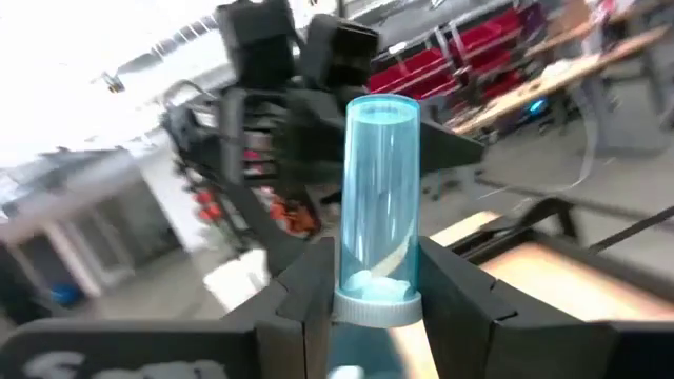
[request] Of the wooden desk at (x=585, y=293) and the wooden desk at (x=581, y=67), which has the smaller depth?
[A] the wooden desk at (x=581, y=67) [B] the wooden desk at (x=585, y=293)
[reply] [B] the wooden desk at (x=585, y=293)
